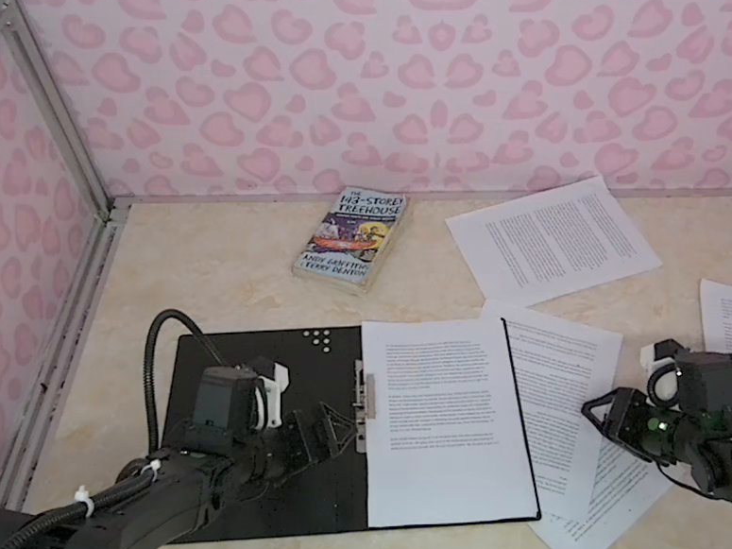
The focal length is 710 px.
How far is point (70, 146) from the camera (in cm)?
115.9
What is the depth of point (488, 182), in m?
1.256
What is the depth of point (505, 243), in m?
1.167
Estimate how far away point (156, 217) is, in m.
1.215
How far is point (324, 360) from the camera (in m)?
1.032
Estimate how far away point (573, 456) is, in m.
0.929
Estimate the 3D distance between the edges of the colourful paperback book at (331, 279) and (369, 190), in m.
0.186
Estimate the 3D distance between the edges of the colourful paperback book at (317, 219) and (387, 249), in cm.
14.0
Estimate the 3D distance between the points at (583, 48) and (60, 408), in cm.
92.3
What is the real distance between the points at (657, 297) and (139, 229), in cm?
85.7
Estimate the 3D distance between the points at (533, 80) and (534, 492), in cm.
60.9
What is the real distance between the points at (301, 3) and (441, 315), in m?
0.498
